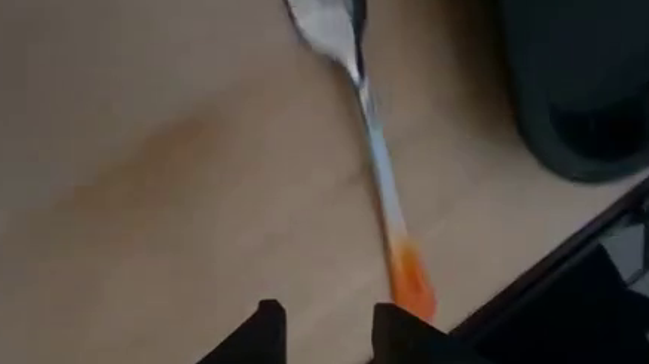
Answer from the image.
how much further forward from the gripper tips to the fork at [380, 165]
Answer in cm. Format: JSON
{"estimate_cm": 7.2}
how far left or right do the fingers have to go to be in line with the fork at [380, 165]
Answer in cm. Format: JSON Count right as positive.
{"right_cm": 2.1}
